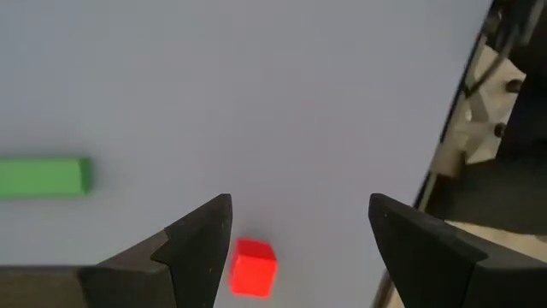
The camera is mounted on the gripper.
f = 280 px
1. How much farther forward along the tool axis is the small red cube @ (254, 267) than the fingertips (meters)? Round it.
0.06 meters along the approach axis.
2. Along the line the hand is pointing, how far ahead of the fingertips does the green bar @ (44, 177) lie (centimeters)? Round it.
6 centimeters forward.
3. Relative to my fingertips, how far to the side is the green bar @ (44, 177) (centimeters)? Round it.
For the green bar @ (44, 177): 16 centimeters left.
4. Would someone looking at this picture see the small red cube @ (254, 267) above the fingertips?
No.
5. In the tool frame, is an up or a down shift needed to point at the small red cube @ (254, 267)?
It's down in the gripper's frame.
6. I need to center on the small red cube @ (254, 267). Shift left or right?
Left, I think.
